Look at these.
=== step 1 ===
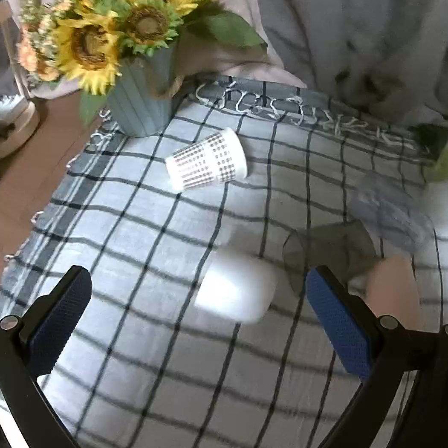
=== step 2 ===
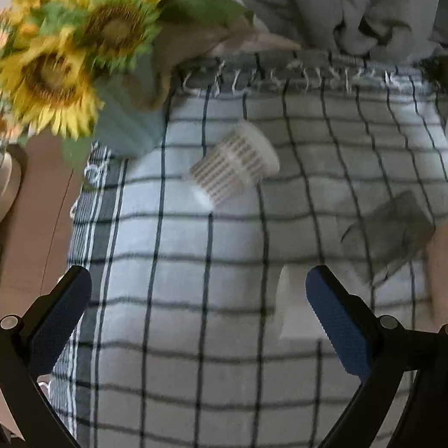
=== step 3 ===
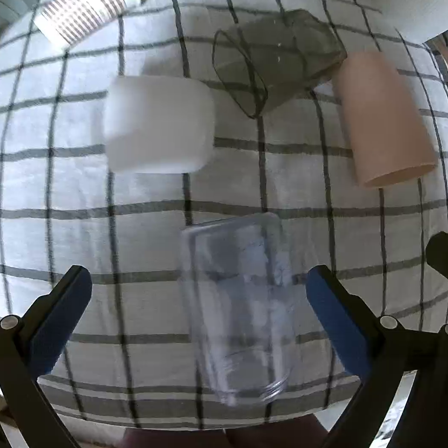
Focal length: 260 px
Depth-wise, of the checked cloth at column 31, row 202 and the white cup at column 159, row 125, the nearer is the white cup.
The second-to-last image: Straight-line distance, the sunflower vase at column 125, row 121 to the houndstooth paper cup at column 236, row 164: 144 mm.
